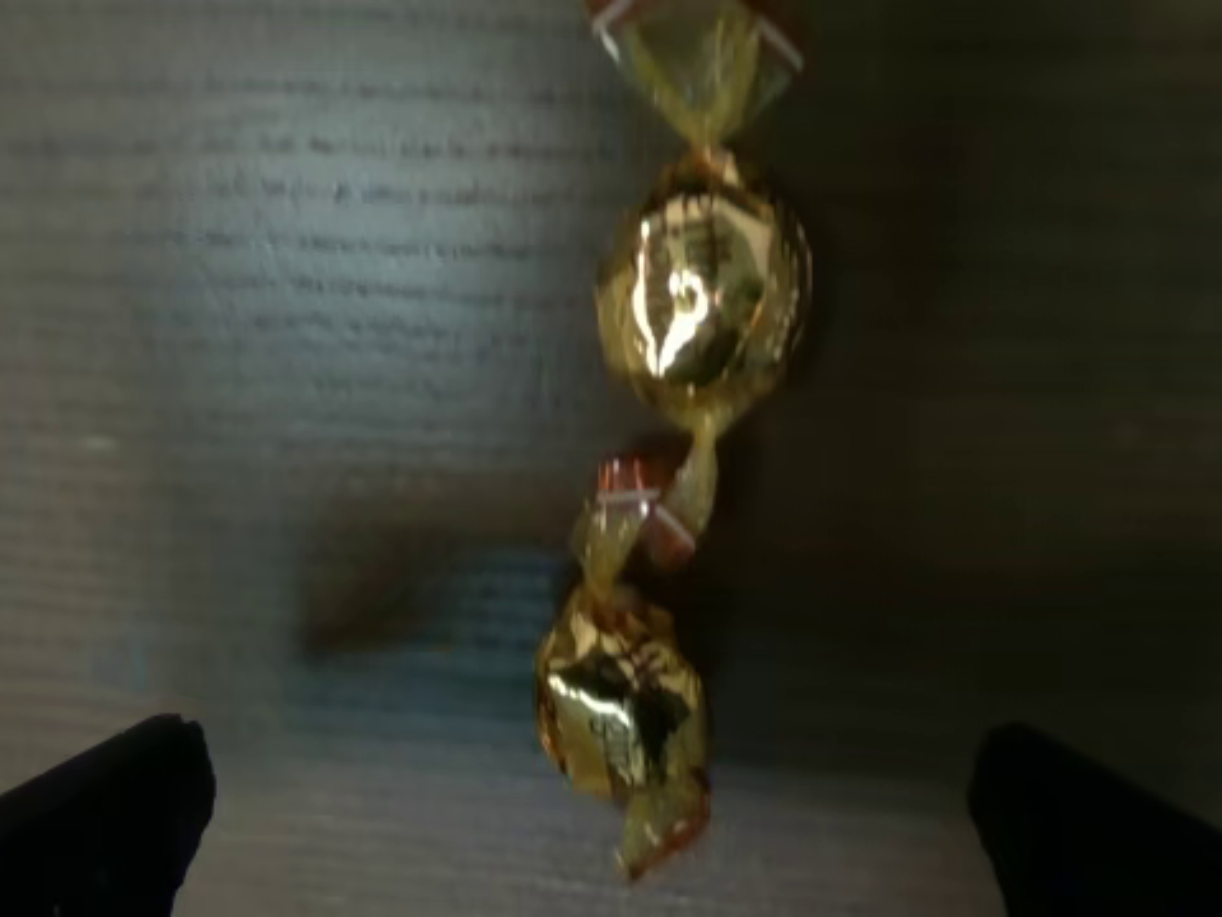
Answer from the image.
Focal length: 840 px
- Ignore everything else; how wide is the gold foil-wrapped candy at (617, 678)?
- 1.9 cm
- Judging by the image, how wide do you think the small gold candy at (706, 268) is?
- 2.4 cm
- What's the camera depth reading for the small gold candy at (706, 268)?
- 8.4 cm
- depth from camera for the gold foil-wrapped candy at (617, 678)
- 9.6 cm
